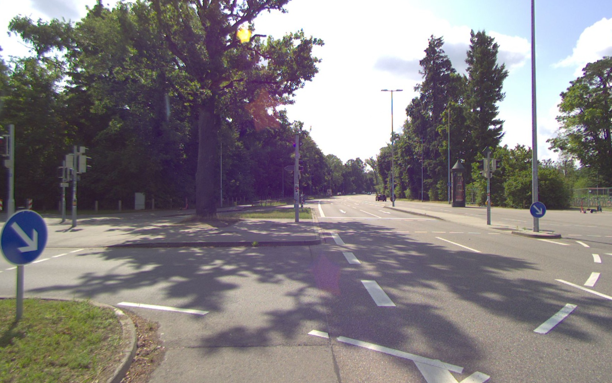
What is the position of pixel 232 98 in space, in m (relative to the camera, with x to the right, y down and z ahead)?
(-3.77, -4.56, 18.66)

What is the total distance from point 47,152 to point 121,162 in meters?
7.05

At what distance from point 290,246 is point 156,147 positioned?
22.2m

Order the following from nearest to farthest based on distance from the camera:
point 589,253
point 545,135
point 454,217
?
point 589,253 < point 454,217 < point 545,135

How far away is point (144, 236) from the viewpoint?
38.0 feet

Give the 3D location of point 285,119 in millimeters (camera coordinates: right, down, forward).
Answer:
(-3807, -12846, 67433)

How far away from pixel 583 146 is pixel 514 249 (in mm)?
63874

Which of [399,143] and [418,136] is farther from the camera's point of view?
[399,143]

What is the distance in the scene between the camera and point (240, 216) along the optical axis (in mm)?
19618

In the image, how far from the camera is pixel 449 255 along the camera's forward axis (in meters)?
8.58

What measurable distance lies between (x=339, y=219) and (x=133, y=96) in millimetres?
21121

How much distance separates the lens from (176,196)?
32.0 metres

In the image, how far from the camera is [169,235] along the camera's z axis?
11.6 metres

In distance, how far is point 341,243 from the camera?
10.4 m

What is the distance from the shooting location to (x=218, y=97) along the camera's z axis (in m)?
19.2

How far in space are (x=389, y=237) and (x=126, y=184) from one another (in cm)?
2552

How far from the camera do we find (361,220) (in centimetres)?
1765

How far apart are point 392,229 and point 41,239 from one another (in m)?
11.4

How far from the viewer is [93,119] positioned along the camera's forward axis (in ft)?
119

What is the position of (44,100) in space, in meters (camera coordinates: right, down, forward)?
(-20.98, -7.03, 29.31)

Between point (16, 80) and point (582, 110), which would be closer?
point (16, 80)

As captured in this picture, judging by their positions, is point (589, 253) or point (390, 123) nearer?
point (589, 253)

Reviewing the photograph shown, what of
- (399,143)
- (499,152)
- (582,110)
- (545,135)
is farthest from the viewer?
(399,143)
